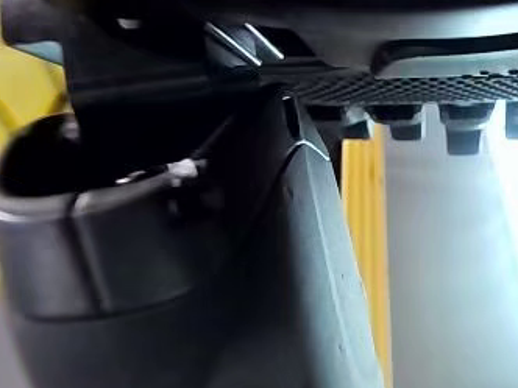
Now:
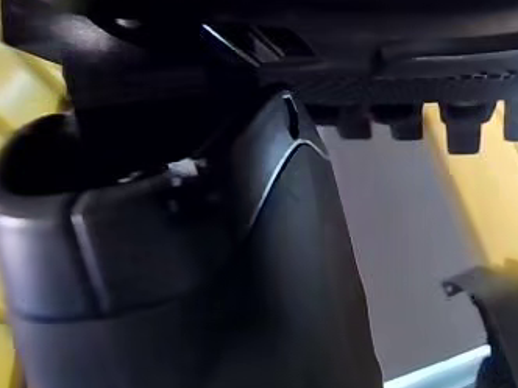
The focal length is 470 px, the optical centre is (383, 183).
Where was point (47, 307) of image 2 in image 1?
on the gripper
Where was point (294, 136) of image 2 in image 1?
on the gripper
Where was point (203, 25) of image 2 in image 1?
on the gripper
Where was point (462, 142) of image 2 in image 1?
on the gripper
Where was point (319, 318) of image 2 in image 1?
on the gripper
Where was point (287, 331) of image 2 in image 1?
on the gripper
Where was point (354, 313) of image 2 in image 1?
on the gripper
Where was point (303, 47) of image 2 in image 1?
on the gripper
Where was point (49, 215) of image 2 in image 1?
on the gripper
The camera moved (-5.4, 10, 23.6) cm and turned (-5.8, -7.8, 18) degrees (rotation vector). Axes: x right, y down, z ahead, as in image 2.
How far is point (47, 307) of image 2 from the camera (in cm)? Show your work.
In image 1: it moves with the camera, so can't triangulate
Depth by eye ~ 5.0 cm
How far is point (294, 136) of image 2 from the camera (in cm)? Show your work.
In image 1: it moves with the camera, so can't triangulate
Depth by eye ~ 6.8 cm
